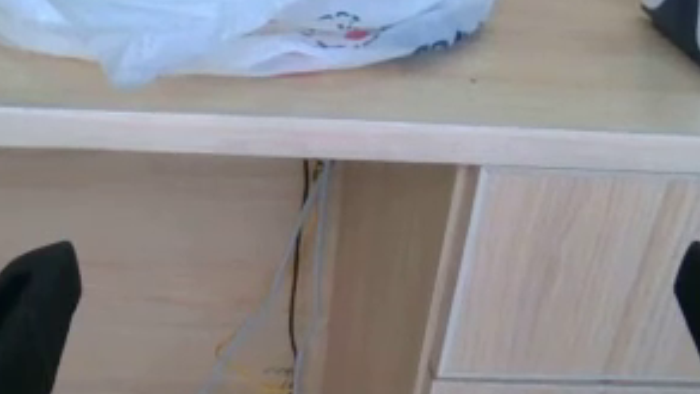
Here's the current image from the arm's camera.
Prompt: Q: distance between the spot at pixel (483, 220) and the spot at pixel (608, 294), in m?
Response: 0.084

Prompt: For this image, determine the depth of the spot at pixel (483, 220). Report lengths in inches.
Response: 14.0

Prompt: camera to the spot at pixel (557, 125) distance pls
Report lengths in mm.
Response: 348

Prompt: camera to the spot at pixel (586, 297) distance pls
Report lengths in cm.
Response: 38.7

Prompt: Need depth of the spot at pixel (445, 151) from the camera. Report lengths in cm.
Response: 33.9

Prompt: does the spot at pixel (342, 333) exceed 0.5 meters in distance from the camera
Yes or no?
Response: Yes.

